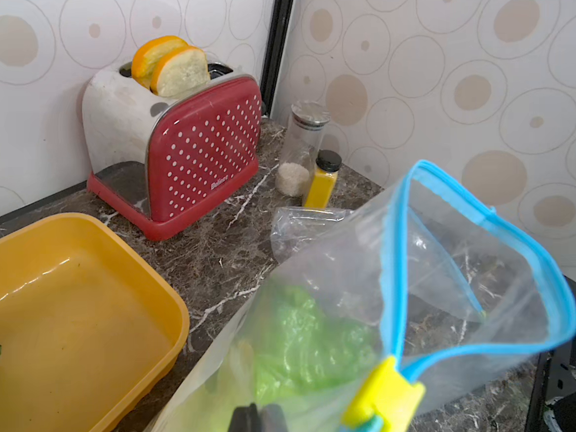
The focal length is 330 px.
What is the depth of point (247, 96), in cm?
51.7
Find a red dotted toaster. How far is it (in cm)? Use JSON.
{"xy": [173, 152], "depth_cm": 43.7}
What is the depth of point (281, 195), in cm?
64.7
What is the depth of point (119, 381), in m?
0.38
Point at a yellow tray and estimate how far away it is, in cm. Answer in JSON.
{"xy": [58, 294], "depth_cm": 42.9}
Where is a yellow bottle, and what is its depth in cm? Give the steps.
Position in the image: (327, 158)
Edge pixels: (313, 208), (332, 151)
Size in pixels = √((332 - 313)² + (208 - 151)²) = 60 px
True size ≈ 10.0 cm
Distance = focal length · true size / size in pixels = 330 · 10.0 / 60 = 55.0 cm
